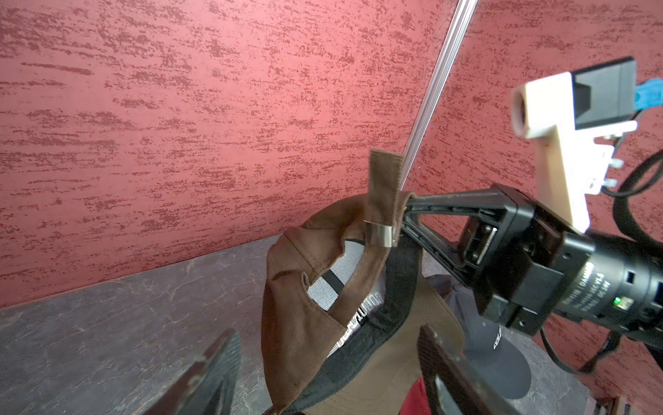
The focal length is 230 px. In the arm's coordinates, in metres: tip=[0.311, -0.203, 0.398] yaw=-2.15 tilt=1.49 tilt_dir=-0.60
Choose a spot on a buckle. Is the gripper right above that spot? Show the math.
Buckle: pixel (380, 234)
Where the gripper would land: below the picture
Gap right in the picture ≈ 0.034 m
Gap up in the picture ≈ 0.069 m
Picture right, in the arm's axes = (cos(yaw), sin(yaw)) = (cos(-2.15), sin(-2.15)) = (-0.547, -0.837)
Picture up, in the arm's axes = (-sin(yaw), cos(yaw)) = (0.837, -0.547)
Move = gap right * picture right + gap up * picture up = 0.034 * (-0.547, -0.837) + 0.069 * (0.837, -0.547) = (0.039, -0.066) m
New position = tip + move = (0.311, -0.203) + (0.039, -0.066) = (0.350, -0.269) m
Length of the move = sqrt(0.039^2 + (-0.066)^2) = 0.077 m
Lined up (within 0.02 m)? 0.077 >= 0.02, so no
